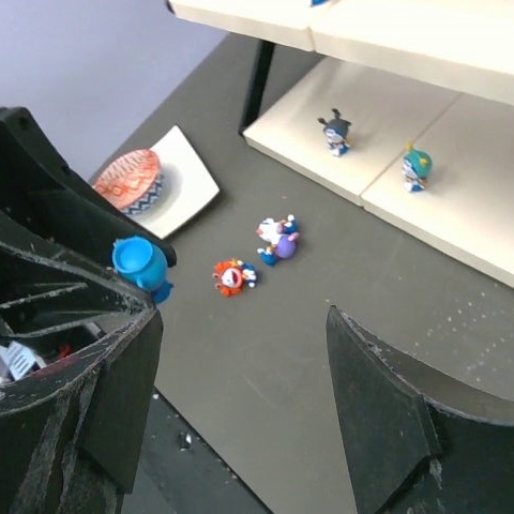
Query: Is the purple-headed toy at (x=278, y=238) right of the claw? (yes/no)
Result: Yes.
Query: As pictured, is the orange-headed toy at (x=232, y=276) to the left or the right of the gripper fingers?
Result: Left.
